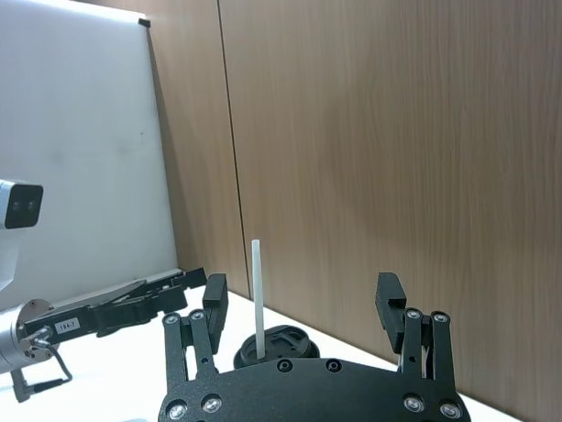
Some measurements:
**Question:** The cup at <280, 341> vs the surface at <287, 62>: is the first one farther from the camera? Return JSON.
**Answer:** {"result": false}

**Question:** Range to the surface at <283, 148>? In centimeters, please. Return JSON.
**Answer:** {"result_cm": 59.0}

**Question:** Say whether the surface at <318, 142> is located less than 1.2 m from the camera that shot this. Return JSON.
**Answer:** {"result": true}

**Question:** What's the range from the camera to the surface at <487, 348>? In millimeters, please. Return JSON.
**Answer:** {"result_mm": 392}

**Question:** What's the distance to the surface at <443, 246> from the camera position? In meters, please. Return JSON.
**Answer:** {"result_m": 0.411}

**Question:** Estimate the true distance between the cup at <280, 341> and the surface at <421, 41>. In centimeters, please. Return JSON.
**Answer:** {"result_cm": 35.2}

